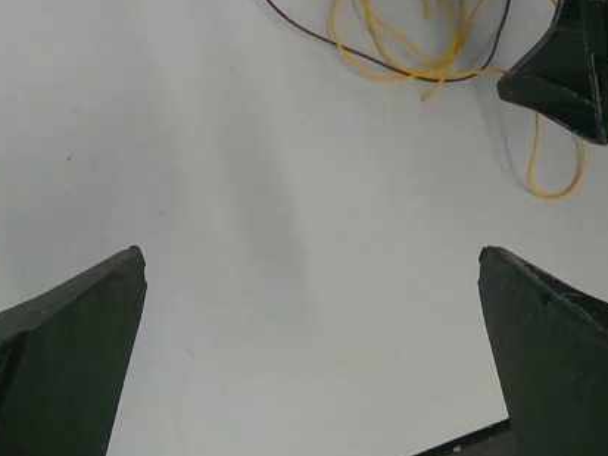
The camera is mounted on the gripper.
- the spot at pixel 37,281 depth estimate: 303 mm
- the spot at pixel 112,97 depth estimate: 312 mm
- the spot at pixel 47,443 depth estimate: 98 mm
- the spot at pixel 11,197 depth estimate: 300 mm
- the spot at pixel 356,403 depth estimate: 340 mm
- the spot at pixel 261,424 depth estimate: 327 mm
